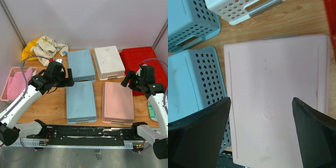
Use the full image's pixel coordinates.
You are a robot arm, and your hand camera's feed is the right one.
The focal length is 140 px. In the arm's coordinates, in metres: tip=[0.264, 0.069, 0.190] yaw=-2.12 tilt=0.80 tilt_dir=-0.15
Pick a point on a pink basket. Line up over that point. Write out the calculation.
Pink basket: at (274, 70)
Going straight down, the gripper lands at: (283, 87)
Gap right in the image ≈ -0.016 m
Gap up in the image ≈ 0.030 m
Image right, in the arm's axes = (cos(yaw), sin(yaw)) = (cos(-2.12), sin(-2.12)) = (-0.522, -0.853)
Image up, in the arm's axes = (-sin(yaw), cos(yaw)) = (0.853, -0.522)
Move = gap right × image right + gap up × image up = -0.016 × (-0.522, -0.853) + 0.030 × (0.853, -0.522) = (0.034, -0.002) m
Target = tip + move = (0.264, 0.069) + (0.034, -0.002) = (0.298, 0.067) m
Length of the move = √(0.034² + (-0.002)²) = 0.034 m
Lined up before moving (within 0.02 m)? 0.034 ≥ 0.02, so no
